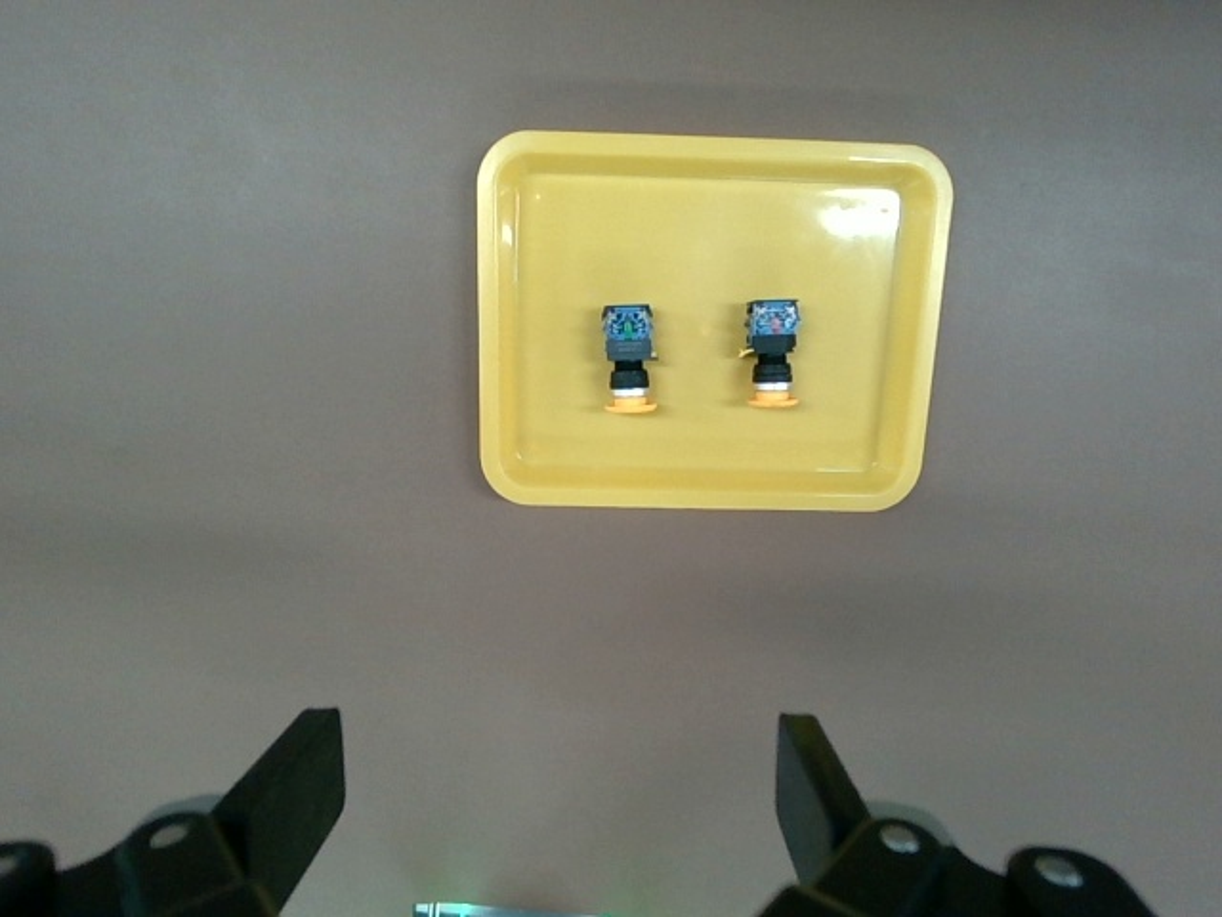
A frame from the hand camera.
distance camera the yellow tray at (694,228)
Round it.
21 in
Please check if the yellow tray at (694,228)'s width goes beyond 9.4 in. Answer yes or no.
Yes
